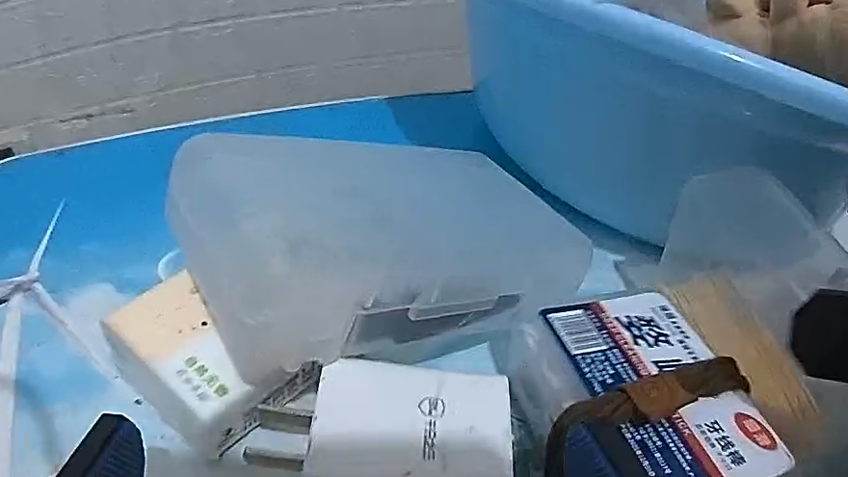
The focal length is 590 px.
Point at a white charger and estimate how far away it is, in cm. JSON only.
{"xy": [411, 453], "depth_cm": 12.0}
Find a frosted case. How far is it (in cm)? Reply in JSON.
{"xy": [349, 257], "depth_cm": 12.3}
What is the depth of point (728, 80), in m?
0.124
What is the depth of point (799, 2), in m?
0.142
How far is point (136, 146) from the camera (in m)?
0.262
